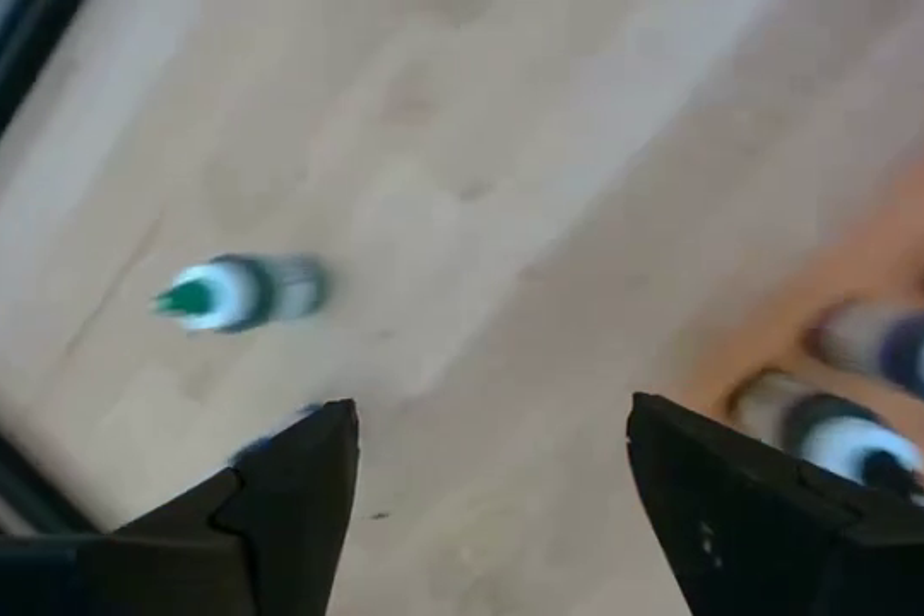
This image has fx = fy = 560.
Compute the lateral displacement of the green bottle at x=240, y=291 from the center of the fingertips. Left by 9.3 cm
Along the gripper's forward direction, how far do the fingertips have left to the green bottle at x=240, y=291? 12.5 cm
